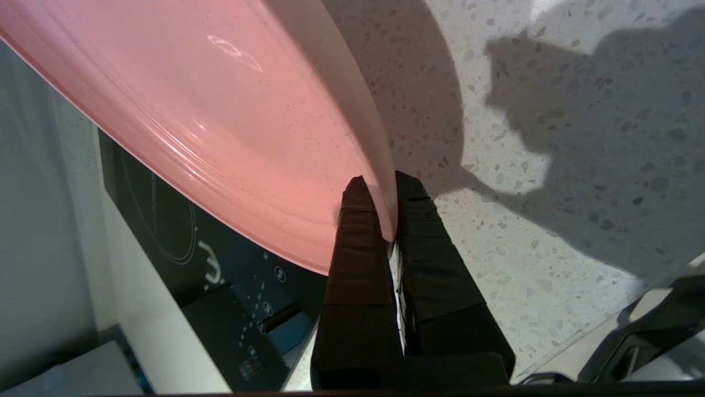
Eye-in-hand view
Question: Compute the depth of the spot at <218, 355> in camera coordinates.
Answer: 0.397 m

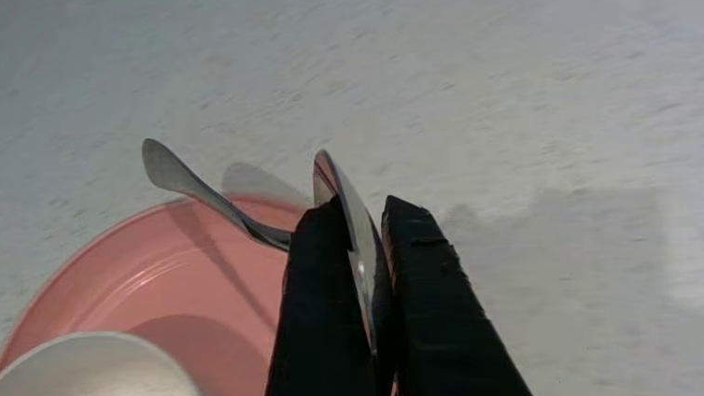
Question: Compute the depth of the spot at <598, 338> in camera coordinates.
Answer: 0.239 m

